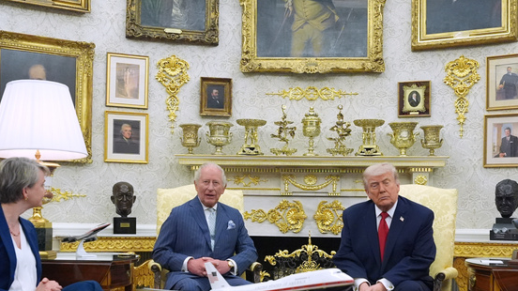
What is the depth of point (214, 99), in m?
5.607
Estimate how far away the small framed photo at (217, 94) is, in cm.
563.0
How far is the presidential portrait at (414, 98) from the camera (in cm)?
550.0
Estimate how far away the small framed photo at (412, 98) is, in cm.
550.0
